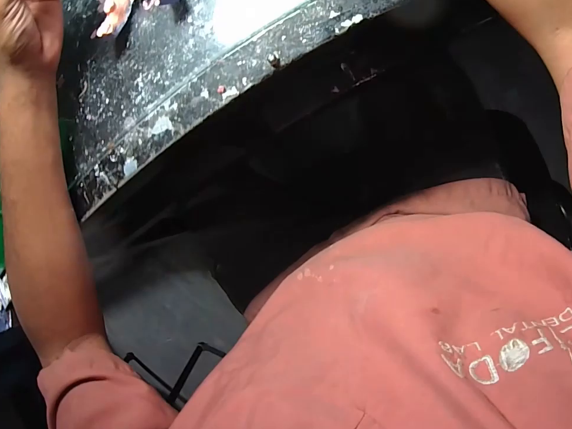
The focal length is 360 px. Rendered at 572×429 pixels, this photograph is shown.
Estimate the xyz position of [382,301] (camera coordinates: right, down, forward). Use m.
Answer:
(0.060, 0.056, 0.221)

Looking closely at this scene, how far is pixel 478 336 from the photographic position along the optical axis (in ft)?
0.53

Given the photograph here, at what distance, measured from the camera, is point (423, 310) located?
0.613 feet

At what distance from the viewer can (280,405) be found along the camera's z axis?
0.633ft

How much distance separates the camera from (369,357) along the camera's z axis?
20.8 cm

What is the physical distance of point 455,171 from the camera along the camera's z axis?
38.1 centimetres

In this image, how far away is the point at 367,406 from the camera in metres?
0.17

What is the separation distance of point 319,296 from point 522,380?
18.2cm

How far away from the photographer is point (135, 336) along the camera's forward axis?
1259 millimetres

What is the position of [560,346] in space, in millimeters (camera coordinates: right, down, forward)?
(119, 64, 120)

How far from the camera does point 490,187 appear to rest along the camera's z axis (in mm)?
367

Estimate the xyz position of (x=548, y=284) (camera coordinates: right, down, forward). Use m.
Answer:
(0.142, 0.042, 0.159)

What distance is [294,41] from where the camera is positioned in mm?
223
